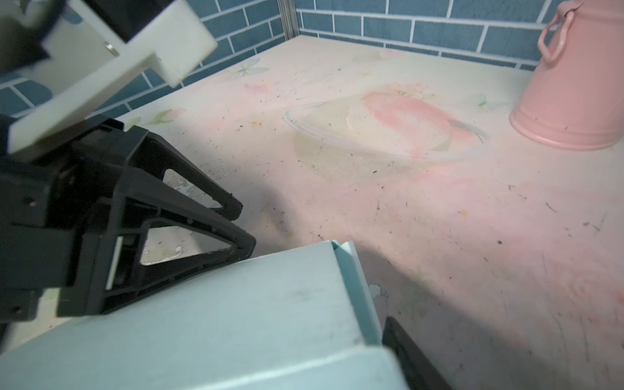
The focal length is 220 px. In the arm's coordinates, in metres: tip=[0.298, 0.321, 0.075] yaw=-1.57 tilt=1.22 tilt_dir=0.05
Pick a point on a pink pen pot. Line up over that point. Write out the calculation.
Pink pen pot: at (568, 111)
Where the gripper would land: (329, 361)
Gap right in the picture ≈ 0.238 m
Gap up in the picture ≈ 0.170 m
Picture right, in the arm's axes = (cos(yaw), sin(yaw)) = (cos(-1.57), sin(-1.57)) = (0.001, -1.000)
Picture up, in the arm's axes = (-sin(yaw), cos(yaw)) = (1.000, 0.001)
Move = gap right × picture right + gap up × picture up = 0.238 × (0.001, -1.000) + 0.170 × (1.000, 0.001) = (0.170, -0.238) m
New position = tip + move = (0.298, 0.321) + (0.170, -0.238) = (0.468, 0.083) m
Length of the move = √(0.170² + (-0.238)²) = 0.292 m
Lined up before the move (within 0.02 m)? 0.292 ≥ 0.02, so no
